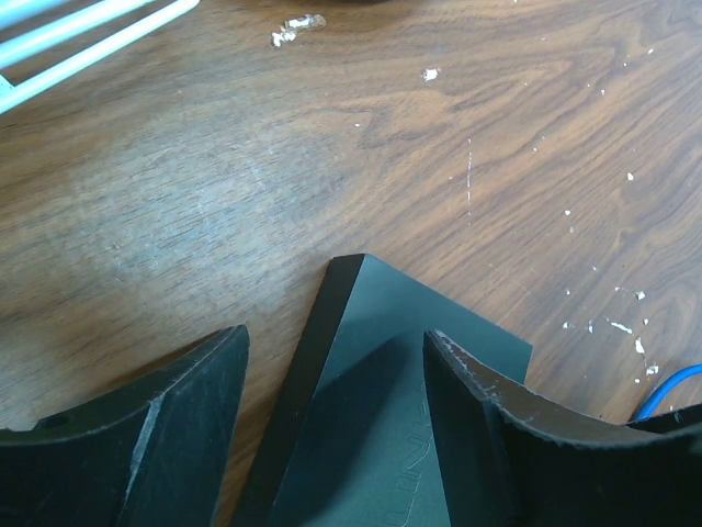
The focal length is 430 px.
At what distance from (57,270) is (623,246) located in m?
0.314

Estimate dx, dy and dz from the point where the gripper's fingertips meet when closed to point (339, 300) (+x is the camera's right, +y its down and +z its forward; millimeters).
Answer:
(2, -13, 3)

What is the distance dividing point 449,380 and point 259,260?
83mm

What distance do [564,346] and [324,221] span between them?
16.7cm

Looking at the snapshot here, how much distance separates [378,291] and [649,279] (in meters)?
0.251

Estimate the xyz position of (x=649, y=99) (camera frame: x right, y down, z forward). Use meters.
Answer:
(0.219, -0.126, 0.317)

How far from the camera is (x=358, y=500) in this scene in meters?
0.145

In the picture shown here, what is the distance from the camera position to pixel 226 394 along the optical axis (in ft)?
0.404

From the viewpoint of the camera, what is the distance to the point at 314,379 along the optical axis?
0.462ft

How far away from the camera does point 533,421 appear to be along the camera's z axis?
0.073 m

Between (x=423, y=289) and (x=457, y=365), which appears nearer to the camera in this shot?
(x=457, y=365)

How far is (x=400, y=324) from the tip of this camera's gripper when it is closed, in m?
0.026

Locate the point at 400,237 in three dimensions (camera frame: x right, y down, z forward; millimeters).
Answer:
(19, -13, 191)

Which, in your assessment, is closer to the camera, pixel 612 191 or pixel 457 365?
pixel 457 365

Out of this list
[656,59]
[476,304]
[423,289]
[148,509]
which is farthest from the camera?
[656,59]

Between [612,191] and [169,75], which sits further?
[612,191]

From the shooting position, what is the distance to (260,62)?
0.529 feet

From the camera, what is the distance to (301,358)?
0.513 ft

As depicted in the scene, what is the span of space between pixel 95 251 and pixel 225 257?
40mm

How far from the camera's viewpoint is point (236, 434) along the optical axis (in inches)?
5.90

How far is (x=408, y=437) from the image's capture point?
0.157 metres

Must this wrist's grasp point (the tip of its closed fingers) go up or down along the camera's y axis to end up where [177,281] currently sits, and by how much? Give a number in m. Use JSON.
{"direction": "up", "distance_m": 0.020}

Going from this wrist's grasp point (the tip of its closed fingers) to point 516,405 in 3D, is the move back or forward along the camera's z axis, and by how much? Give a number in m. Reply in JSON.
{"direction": "back", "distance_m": 0.066}

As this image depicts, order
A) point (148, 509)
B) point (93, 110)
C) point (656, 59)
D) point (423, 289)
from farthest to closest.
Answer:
point (656, 59), point (423, 289), point (93, 110), point (148, 509)

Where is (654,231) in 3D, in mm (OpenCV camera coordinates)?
(217, -26, 310)

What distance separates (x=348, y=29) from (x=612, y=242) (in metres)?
0.216

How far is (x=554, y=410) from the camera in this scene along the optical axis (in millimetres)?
81
